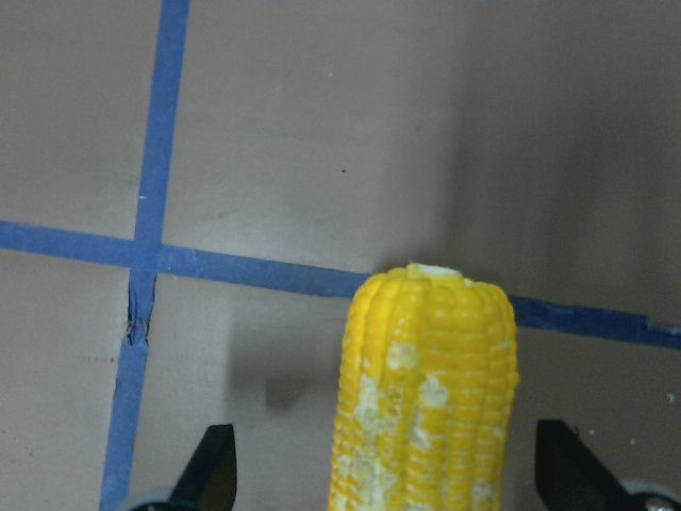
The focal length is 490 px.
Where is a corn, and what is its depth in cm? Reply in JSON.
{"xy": [429, 373], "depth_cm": 12.3}
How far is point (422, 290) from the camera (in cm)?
13.0
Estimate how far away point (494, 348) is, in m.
0.127
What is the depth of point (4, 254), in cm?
17.7
